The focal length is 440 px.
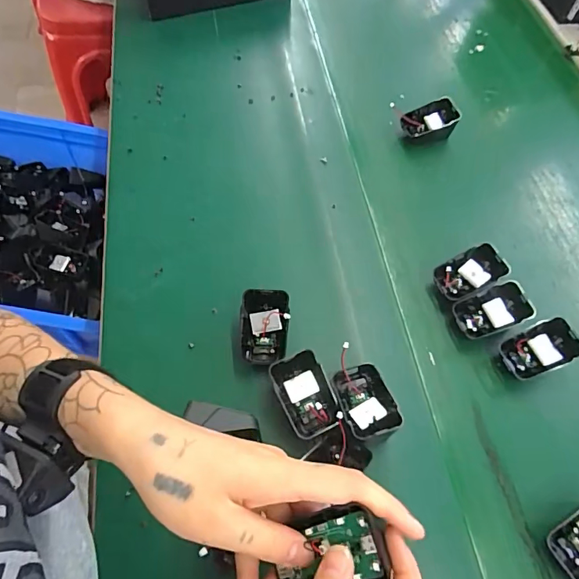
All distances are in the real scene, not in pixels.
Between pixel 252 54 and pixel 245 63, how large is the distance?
2.1cm

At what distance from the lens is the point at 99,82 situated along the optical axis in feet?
5.271

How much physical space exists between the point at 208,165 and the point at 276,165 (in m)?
0.085

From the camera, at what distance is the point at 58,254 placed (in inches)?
27.19

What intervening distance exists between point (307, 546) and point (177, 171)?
0.449 meters

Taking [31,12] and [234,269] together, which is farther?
[31,12]

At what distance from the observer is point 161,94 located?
616 millimetres

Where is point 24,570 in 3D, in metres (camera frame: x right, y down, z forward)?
(-0.138, 0.147, 0.230)

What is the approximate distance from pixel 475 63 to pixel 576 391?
1.755ft

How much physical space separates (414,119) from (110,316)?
44.7cm

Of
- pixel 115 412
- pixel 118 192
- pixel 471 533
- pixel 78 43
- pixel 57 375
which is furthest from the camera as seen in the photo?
pixel 78 43

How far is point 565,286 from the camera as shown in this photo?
48.8cm

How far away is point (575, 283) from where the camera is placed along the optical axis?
0.489 metres

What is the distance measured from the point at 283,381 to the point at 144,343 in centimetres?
14.9

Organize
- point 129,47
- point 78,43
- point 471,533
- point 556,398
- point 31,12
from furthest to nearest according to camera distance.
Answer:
point 31,12 > point 78,43 > point 129,47 > point 556,398 > point 471,533

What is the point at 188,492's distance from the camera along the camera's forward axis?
0.225 meters

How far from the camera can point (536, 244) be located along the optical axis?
52.0cm

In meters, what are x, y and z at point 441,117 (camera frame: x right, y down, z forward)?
(0.198, -0.223, 0.580)

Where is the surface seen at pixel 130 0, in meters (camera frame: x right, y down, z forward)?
(-0.247, -0.448, 0.716)

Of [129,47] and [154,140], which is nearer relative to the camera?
[154,140]

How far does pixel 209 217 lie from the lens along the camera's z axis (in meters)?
0.515

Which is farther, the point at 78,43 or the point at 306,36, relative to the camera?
the point at 78,43

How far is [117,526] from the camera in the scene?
34.7cm
